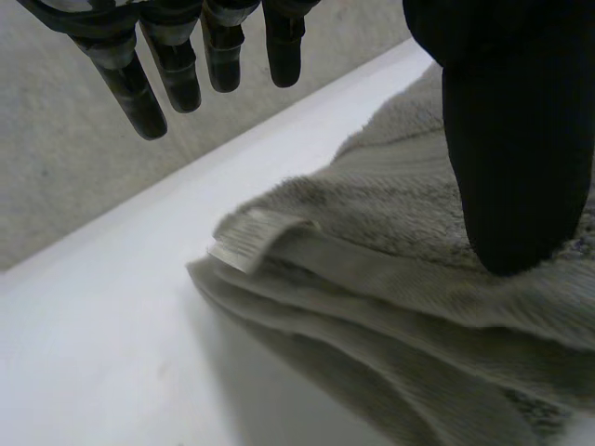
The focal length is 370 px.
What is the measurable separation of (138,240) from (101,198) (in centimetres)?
27.1

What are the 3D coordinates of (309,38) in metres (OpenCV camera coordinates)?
(0.021, -0.372, 0.720)

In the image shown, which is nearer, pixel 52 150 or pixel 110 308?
pixel 110 308

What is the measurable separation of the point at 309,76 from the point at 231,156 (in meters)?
0.296

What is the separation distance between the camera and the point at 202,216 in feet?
1.243

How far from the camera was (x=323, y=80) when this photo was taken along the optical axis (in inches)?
29.67

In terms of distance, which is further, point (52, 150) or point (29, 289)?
point (52, 150)

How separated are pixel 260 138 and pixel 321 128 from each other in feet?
0.430

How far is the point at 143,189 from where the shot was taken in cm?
63.6

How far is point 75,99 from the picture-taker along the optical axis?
564 mm

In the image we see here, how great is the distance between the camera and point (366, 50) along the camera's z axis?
0.788 m

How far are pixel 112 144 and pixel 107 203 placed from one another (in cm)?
10.0

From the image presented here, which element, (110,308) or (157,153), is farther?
(157,153)

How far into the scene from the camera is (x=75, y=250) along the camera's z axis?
1.590 feet

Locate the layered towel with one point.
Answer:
(372, 278)

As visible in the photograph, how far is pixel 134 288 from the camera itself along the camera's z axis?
0.991 ft

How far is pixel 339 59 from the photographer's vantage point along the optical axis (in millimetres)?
762

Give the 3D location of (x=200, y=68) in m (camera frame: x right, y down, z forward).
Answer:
(-0.171, -0.276, 0.635)
